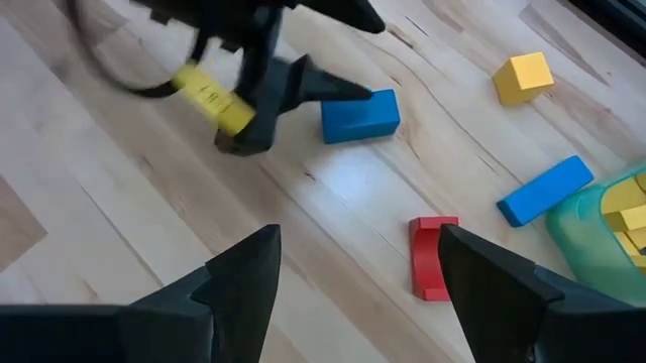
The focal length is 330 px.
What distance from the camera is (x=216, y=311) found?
0.197ft

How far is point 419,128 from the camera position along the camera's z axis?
289 mm

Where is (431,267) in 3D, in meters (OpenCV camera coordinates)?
(0.080, 0.065, 0.250)

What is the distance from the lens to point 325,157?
0.932 feet

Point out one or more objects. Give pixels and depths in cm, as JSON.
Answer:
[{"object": "yellow tag", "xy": [214, 101], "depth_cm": 17.0}]

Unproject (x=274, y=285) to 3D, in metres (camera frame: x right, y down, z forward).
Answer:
(-0.016, 0.030, 0.095)

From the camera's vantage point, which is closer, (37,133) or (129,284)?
(129,284)

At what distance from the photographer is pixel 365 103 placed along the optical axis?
264 millimetres

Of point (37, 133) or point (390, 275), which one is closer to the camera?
point (390, 275)

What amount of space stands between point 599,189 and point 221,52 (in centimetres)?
32.5

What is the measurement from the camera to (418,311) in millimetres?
257

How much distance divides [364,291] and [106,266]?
212 mm

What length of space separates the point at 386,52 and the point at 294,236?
18.8 centimetres

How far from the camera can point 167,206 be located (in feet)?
0.904

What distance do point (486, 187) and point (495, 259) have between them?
8.78 inches

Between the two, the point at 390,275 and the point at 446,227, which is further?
the point at 390,275

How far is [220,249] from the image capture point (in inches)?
10.55

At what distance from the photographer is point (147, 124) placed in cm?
29.1
